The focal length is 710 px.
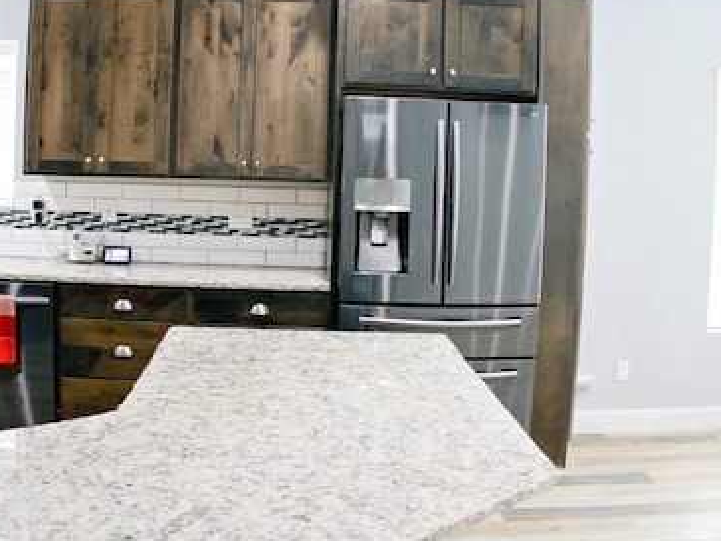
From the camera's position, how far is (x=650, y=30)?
4.03 metres

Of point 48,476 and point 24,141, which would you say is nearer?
point 48,476

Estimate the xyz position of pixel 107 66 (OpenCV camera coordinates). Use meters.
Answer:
(-1.24, -1.00, 3.30)

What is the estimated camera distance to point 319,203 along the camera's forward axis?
12.5ft

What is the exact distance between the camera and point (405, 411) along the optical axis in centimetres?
155

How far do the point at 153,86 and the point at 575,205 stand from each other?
212cm

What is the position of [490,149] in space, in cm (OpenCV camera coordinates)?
(58, -55, 324)

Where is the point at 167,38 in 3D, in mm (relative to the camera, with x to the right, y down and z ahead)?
(-942, -1130, 3295)

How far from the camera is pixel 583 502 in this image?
3.41 meters

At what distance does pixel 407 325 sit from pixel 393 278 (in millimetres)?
222

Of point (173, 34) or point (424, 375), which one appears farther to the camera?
point (173, 34)

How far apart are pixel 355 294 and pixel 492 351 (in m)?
0.70

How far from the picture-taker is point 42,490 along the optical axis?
3.55ft

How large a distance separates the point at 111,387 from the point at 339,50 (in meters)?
1.89

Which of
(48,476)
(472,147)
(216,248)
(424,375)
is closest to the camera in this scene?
(48,476)

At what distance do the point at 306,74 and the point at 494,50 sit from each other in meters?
0.90

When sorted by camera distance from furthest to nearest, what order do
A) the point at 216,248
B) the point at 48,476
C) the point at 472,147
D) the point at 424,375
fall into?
the point at 216,248 → the point at 472,147 → the point at 424,375 → the point at 48,476

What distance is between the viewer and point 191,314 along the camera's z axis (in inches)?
128

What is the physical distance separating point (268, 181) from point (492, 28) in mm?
1301

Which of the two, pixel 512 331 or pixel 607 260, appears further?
pixel 607 260

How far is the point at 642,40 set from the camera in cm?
403

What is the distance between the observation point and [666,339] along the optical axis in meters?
4.33

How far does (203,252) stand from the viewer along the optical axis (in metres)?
3.79
